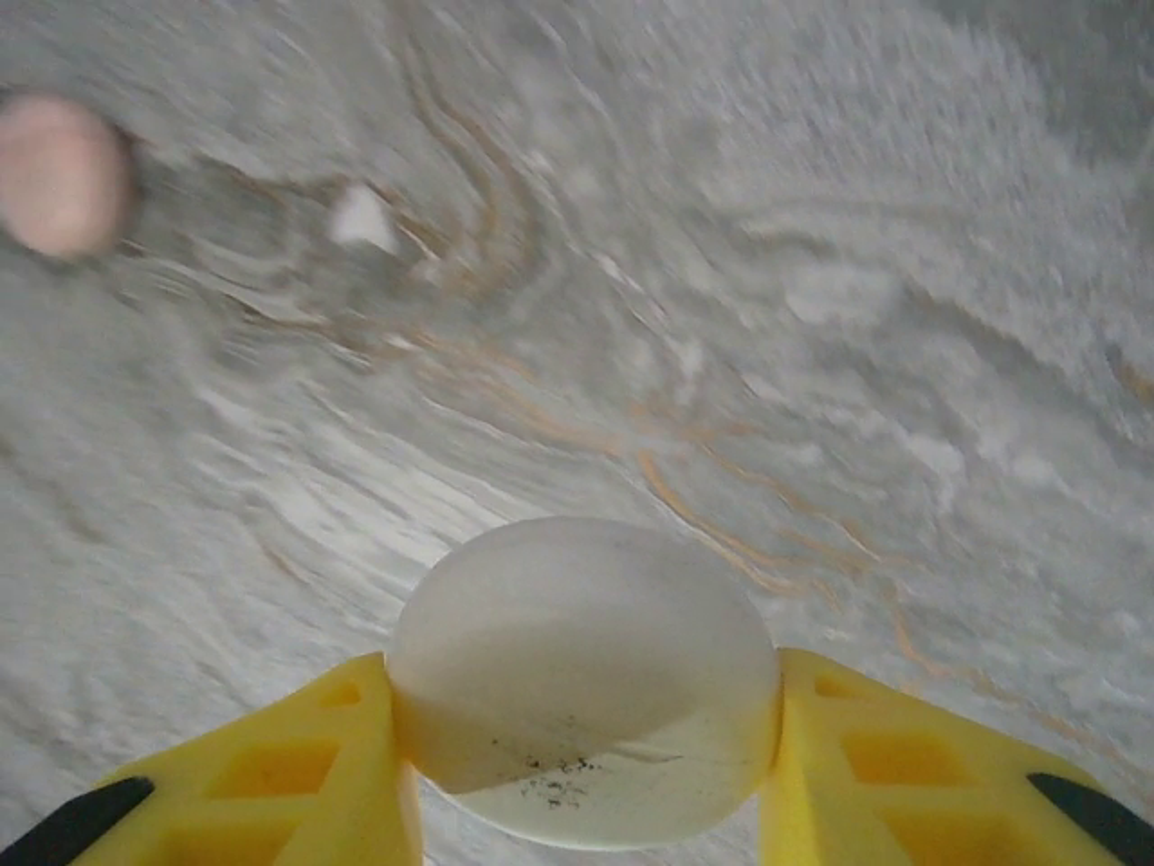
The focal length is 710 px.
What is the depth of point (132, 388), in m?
0.245
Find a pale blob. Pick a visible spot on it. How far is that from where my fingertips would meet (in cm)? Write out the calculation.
Where the fingertips would meet: pixel (587, 700), depth ~ 9.3 cm
Pale blob: pixel (65, 166), depth ~ 21.7 cm
Forward = object depth - fingertip depth = 21.7 - 9.3 = 12.4 cm
Right of the fingertips ~ -16.1 cm
Down from the fingertips ~ -11.9 cm
Total distance = sqrt(forward**2 + right**2 + down**2) = sqrt(12.4**2 + (-16.1)**2 + (-11.9)**2) = 23.5 cm
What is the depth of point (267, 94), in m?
0.210
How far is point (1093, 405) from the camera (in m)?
0.147
